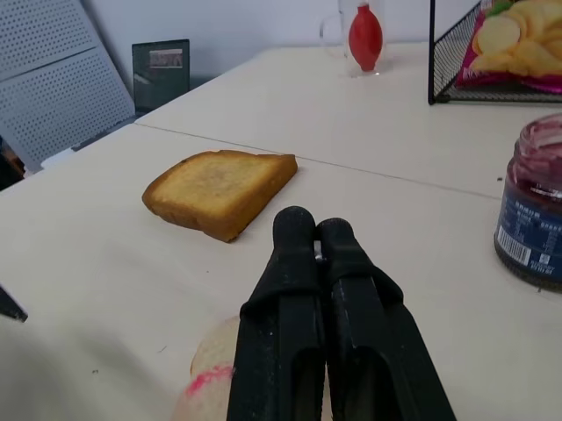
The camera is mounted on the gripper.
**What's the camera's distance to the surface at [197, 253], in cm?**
28.3

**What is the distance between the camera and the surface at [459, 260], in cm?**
21.7

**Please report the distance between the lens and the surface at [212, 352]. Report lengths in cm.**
19.8

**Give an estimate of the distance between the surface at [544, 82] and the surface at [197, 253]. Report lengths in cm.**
37.6

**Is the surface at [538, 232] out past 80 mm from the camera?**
yes

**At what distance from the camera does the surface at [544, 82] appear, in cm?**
34.2

